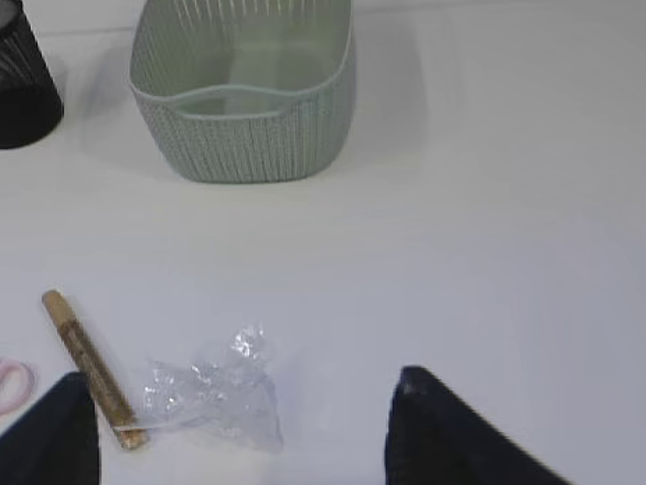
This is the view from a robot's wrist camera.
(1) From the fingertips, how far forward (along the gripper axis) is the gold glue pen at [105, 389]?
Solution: 23.1 cm
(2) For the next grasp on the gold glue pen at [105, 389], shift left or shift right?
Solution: left
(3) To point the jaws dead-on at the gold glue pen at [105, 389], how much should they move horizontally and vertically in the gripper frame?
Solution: left by 7.4 cm, then down by 16.8 cm
